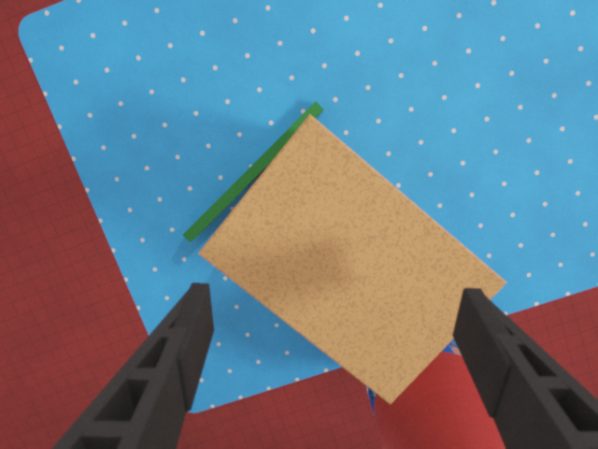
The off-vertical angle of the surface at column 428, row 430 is 30°.
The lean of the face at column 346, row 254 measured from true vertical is 90°.
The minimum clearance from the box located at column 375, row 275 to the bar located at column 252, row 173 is 0.4 centimetres.
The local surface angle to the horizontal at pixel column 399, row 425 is 60°.
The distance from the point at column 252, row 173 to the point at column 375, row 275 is 17.1 centimetres.
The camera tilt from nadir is 10°.
